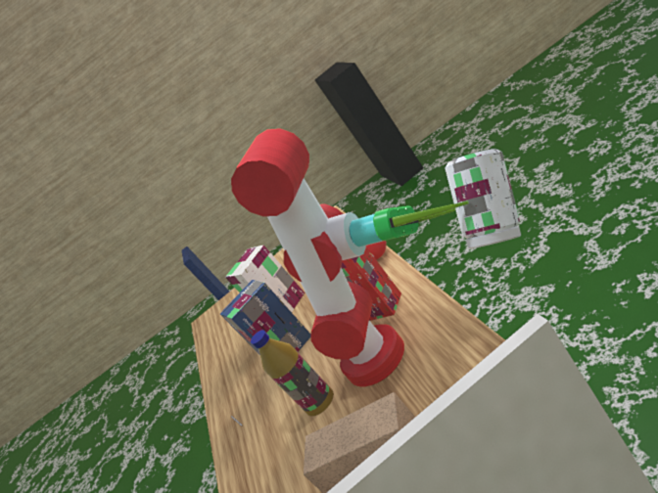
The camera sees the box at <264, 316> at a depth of 121.2 cm.
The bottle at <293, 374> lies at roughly 101.6 cm from the camera.
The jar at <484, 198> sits 79.2 cm from the camera.
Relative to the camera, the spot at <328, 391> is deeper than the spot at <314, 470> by 22.6 cm.
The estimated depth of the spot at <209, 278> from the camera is 239.7 cm.
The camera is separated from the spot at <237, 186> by 84.0 cm.
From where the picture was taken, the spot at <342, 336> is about 98.0 cm away.
